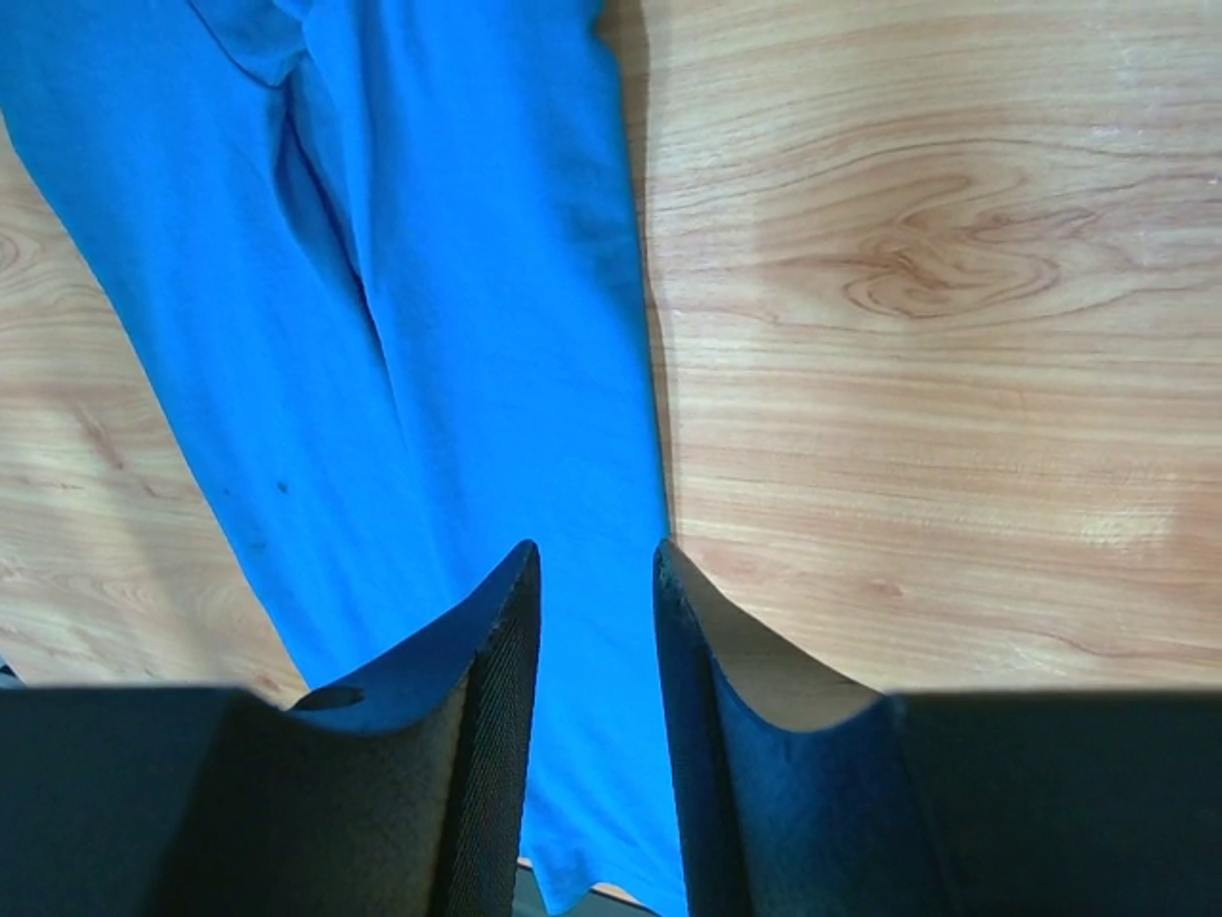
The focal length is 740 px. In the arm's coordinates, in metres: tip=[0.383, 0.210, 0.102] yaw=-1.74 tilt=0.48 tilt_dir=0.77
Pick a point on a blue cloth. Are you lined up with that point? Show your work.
Blue cloth: at (350, 218)
Spot straight below the gripper: (713, 377)
Gap right in the picture ≈ -0.116 m
Gap up in the picture ≈ 0.035 m
Picture right, in the arm's axes = (cos(yaw), sin(yaw)) = (cos(-1.74), sin(-1.74)) = (-0.168, -0.986)
Picture up, in the arm's axes = (-sin(yaw), cos(yaw)) = (0.986, -0.168)
Move = gap right · picture right + gap up · picture up = -0.116 · (-0.168, -0.986) + 0.035 · (0.986, -0.168) = (0.054, 0.108) m
Target = tip + move = (0.383, 0.210) + (0.054, 0.108) = (0.437, 0.318) m
Length of the move = √(0.054² + 0.108²) = 0.121 m
Lined up (within 0.02 m)? 0.121 ≥ 0.02, so no
